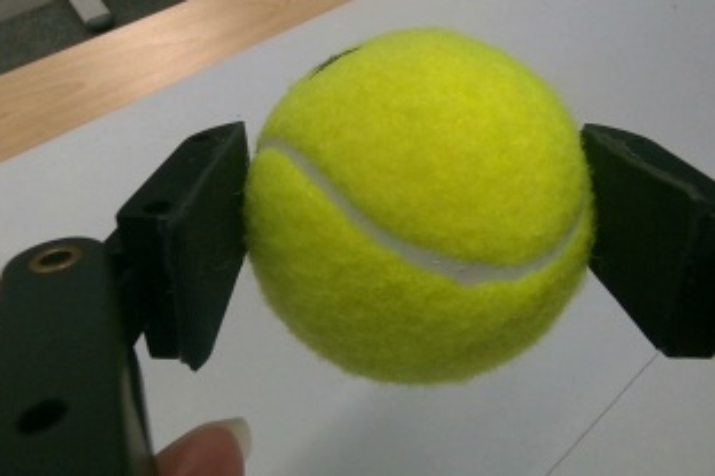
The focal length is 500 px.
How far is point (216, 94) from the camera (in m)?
0.316
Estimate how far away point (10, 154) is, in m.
0.311
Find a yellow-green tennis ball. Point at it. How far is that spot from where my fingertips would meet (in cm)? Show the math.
Where the fingertips would meet: at (402, 180), depth ~ 10.8 cm
Yellow-green tennis ball: at (418, 204), depth ~ 8.2 cm
Ahead = object depth - fingertip depth = 8.2 - 10.8 = -2.6 cm
Right of the fingertips ~ 0.1 cm
Down from the fingertips ~ 0.5 cm
Straight-line distance = sqrt(ahead**2 + right**2 + down**2) = sqrt((-2.6)**2 + 0.1**2 + 0.5**2) = 2.6 cm
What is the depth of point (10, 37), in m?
1.326
